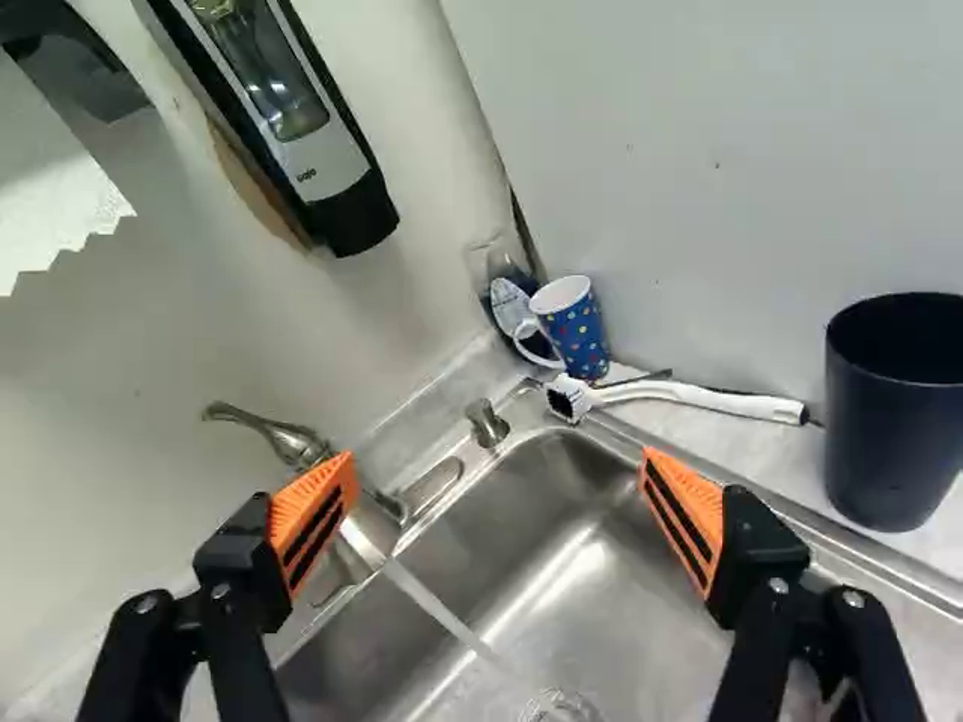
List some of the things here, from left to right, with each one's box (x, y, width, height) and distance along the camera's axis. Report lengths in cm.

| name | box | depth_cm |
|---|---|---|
| paper towel dispenser | [140, 0, 259, 257] | 30.2 |
| metal faucet | [202, 402, 206, 182] | 24.9 |
| stainless steel sink | [278, 385, 685, 337] | 56.1 |
| clear plastic bottle | [466, 235, 88, 123] | 51.6 |
| blue polka dot mug | [513, 275, 98, 106] | 45.6 |
| white dish brush | [545, 373, 265, 53] | 46.7 |

